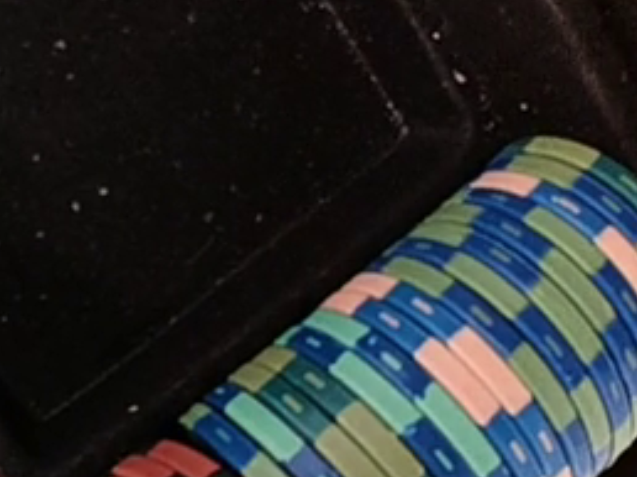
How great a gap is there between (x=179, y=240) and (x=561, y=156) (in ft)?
0.170

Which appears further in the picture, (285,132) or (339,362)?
(285,132)

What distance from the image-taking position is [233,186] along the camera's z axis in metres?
0.114

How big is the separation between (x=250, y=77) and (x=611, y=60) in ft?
0.157

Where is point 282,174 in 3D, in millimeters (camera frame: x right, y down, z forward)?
(-5, -9, 117)

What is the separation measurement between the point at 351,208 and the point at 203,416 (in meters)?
0.039

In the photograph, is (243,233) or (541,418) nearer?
(541,418)

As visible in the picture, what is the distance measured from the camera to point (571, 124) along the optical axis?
106mm

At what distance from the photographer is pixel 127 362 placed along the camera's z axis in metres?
0.111

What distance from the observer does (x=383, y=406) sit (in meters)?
0.088

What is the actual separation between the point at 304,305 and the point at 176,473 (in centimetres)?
3.0

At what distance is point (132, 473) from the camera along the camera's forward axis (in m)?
0.086

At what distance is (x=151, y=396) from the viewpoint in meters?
0.101

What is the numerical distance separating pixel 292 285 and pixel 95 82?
0.037m

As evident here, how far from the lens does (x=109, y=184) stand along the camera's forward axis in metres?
0.108

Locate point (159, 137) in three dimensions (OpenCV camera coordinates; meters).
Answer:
(-0.021, -0.013, 0.110)

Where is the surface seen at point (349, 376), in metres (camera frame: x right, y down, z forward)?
(0.003, 0.015, 0.089)

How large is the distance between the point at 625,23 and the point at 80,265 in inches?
3.01

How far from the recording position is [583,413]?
9.4 cm

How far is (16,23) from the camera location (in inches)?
4.02
